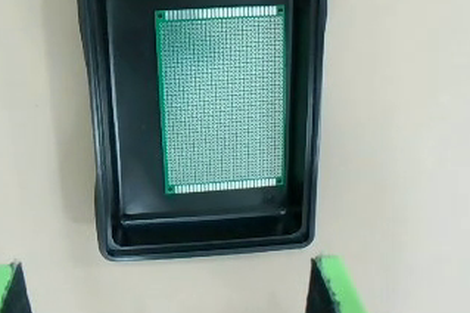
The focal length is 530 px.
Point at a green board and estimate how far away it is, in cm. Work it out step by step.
Position in the image: (221, 55)
Opposite edges: (219, 7), (227, 190)
Apparent size = sqrt((227 - 219)^2 + (190 - 7)^2) = 183 px
Real size: about 11.9 cm
Distance = focal length * real size / apparent size = 530 * 11.9 / 183 = 34.5 cm
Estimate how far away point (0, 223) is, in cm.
34.7
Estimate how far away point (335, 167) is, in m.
0.351
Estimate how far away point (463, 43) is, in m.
0.333
